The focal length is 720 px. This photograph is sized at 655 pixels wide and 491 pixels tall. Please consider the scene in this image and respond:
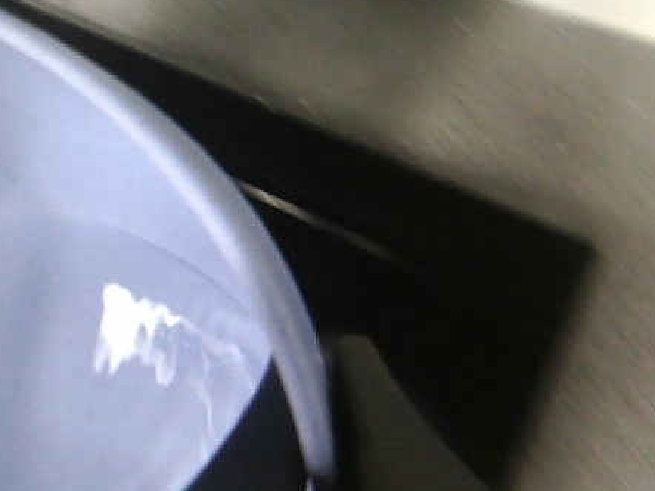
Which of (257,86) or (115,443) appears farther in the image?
(257,86)

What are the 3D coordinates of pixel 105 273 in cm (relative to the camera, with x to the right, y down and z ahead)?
(-4.7, 0.6, 15.4)

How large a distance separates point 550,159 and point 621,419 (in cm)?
12.0

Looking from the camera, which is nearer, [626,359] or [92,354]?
[92,354]

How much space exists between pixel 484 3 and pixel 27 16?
0.896 ft

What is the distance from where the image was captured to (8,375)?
0.157 m

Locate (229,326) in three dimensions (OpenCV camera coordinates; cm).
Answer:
(-2.0, 1.6, 14.6)

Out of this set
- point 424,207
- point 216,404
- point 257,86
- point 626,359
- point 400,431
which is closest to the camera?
point 400,431

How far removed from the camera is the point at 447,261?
0.337 m

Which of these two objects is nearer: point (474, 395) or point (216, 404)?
point (216, 404)

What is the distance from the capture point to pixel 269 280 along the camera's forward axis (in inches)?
5.01

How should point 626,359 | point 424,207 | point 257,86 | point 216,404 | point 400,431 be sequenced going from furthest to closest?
point 257,86 → point 424,207 → point 626,359 → point 216,404 → point 400,431

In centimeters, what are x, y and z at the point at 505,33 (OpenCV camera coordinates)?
(9.2, -11.0, 36.9)

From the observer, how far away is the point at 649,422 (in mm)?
305

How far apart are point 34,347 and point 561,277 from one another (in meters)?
0.237

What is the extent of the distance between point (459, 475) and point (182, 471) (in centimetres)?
8.5

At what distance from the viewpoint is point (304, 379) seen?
0.100m

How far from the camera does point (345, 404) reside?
94 millimetres

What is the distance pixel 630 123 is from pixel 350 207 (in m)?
0.139

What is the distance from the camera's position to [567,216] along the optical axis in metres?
0.335

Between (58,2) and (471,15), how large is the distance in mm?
249

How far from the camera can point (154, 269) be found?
0.496 ft

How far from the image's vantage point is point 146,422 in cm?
15.3
